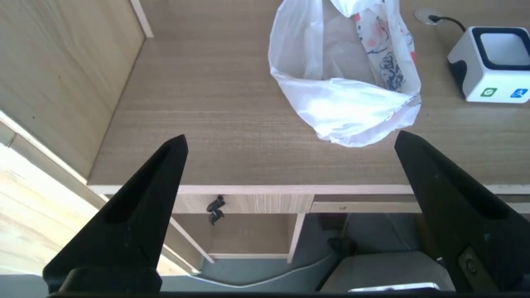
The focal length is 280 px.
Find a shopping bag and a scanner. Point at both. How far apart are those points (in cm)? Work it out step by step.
Shopping bag: at (348, 83), depth ~ 33.8 cm
Scanner: at (490, 61), depth ~ 41.0 cm
Difference across the image ~ 24.1 cm
Depth difference = 41.0 - 33.8 = 7.2 cm
Distance = sqrt(difference across the image**2 + depth difference**2) = sqrt(24.1**2 + 7.2**2) = 25.2 cm
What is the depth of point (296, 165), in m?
0.375
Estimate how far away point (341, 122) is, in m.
0.360
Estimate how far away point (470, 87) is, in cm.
42.7
